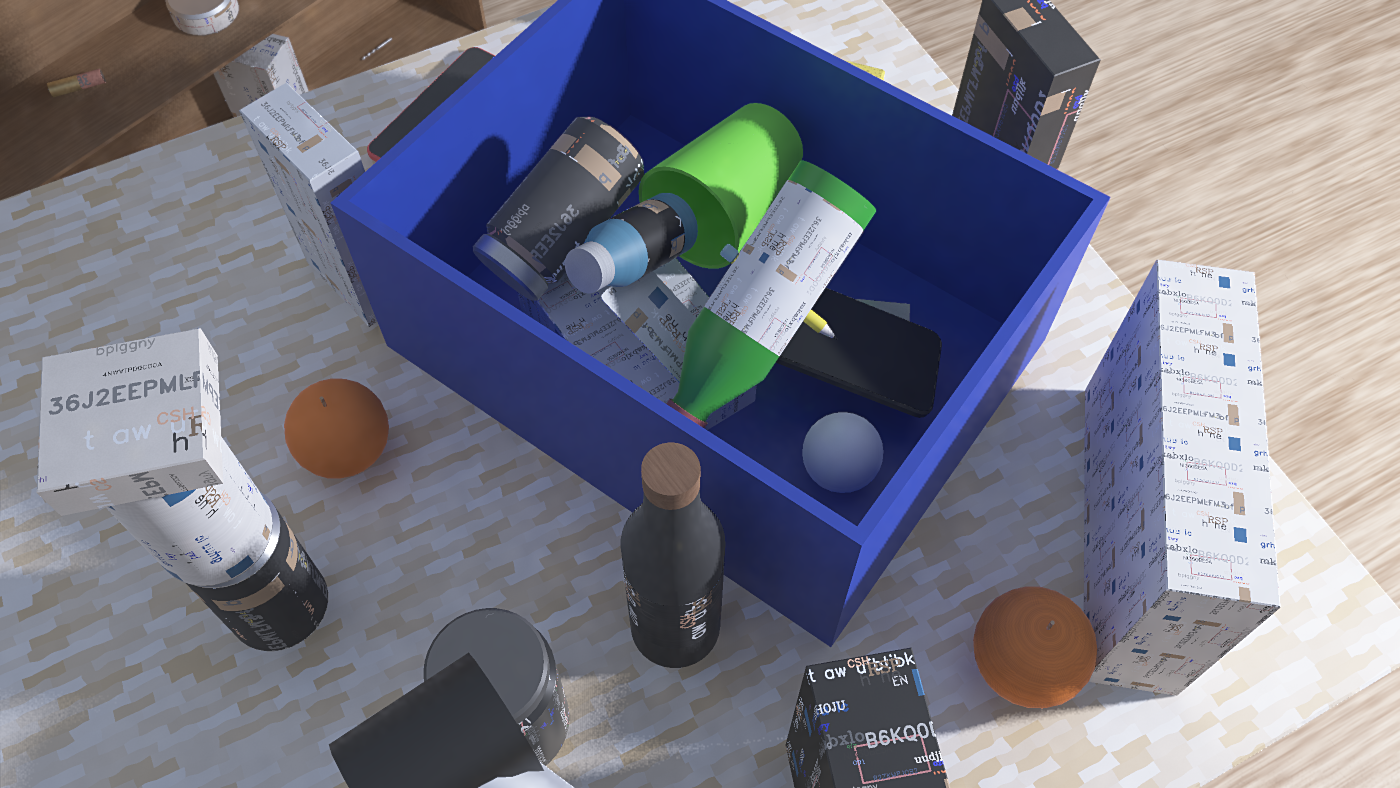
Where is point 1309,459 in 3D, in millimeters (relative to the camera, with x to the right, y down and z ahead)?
(790, 85, 1597)

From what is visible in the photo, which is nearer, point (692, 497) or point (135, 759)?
point (692, 497)

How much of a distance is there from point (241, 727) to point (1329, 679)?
2.317ft

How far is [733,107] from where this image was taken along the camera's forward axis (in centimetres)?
95.2

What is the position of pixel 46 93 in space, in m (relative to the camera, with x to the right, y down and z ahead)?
(-0.829, -0.381, 1.562)

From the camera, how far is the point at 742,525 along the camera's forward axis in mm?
754

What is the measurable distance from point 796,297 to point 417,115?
434 millimetres

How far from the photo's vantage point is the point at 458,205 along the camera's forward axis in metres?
0.90

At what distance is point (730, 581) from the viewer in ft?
2.75

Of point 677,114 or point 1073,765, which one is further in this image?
point 677,114

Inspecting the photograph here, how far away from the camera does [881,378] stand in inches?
33.80

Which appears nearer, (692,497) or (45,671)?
(692,497)

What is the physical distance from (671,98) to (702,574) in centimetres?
45.7

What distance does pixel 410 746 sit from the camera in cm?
50.2

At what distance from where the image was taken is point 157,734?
30.87 inches

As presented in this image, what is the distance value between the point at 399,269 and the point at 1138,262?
4.151 feet

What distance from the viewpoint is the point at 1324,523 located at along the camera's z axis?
0.86m

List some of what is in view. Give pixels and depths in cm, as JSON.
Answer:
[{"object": "jar", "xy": [559, 206], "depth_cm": 83.1}]
